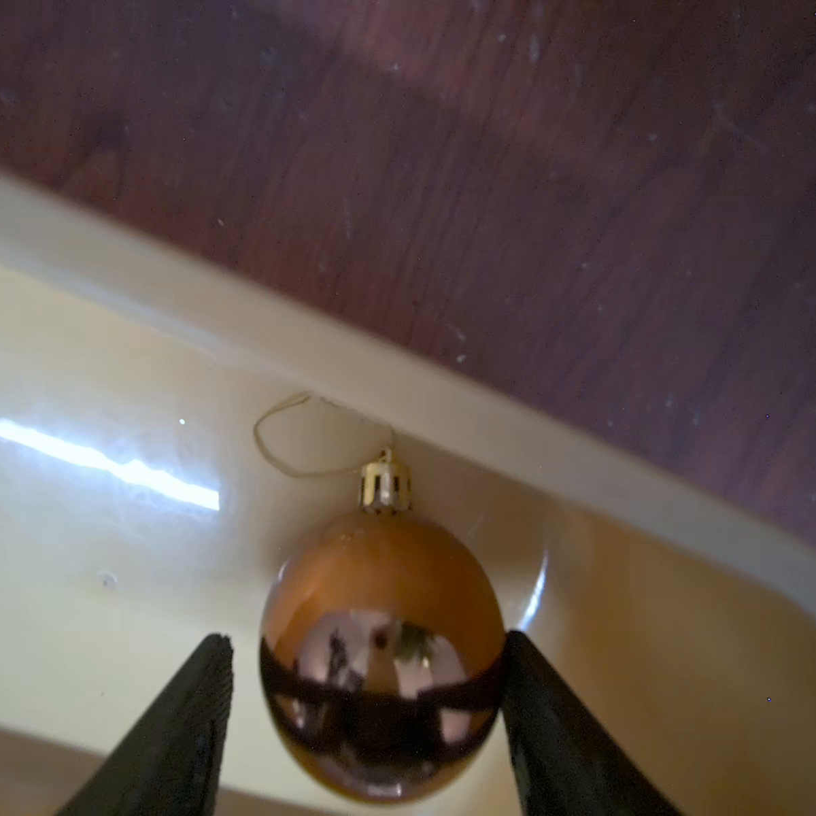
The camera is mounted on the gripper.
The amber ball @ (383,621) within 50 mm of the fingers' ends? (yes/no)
Yes
